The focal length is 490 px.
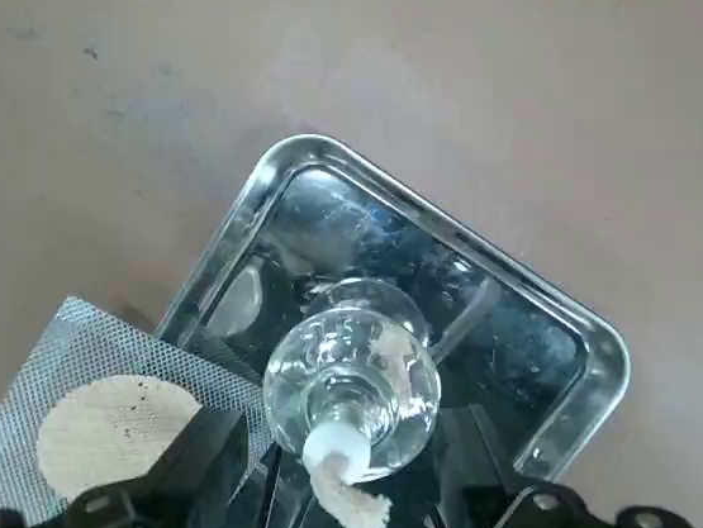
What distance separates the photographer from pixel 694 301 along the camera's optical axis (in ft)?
0.780

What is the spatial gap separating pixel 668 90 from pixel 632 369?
0.457 feet

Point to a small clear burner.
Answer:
(352,389)

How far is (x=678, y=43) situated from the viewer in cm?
22.4

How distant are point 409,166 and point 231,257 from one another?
10.2 centimetres

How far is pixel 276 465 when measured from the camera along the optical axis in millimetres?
266

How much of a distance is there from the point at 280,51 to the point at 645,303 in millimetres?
222

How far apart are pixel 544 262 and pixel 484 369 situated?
62 mm

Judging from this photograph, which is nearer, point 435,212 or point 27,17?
point 435,212

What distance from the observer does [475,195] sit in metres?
0.241

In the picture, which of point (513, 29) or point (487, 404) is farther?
point (487, 404)

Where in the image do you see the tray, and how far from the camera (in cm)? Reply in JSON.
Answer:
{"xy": [561, 324], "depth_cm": 24.3}

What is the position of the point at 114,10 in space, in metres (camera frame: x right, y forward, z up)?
(-0.117, 0.246, 0.125)

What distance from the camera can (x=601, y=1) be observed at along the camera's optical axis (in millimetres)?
225

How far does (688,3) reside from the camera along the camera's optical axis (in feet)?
0.728

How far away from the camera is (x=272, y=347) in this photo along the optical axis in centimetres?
25.8

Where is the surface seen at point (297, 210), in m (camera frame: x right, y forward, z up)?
(-0.027, 0.248, 0.027)

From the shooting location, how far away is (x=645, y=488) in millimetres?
252
